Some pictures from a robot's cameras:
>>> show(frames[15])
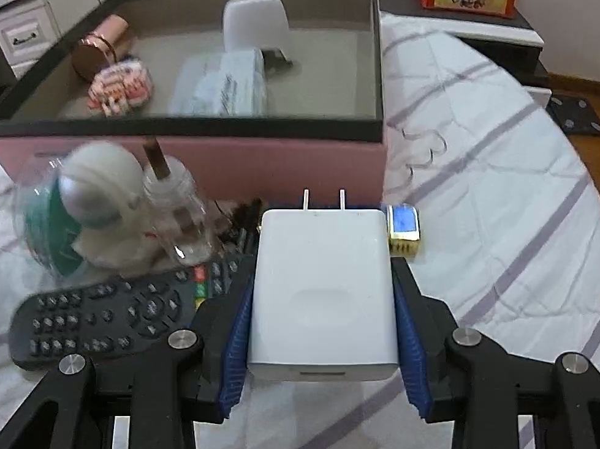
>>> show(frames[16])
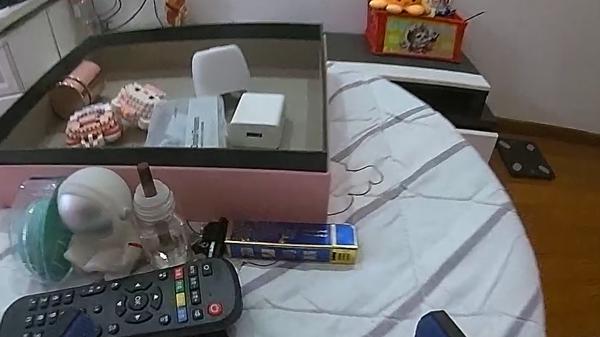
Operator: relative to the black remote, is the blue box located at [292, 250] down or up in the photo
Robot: up
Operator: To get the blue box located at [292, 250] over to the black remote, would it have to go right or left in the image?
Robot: left
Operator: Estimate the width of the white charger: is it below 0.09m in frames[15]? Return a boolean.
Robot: true
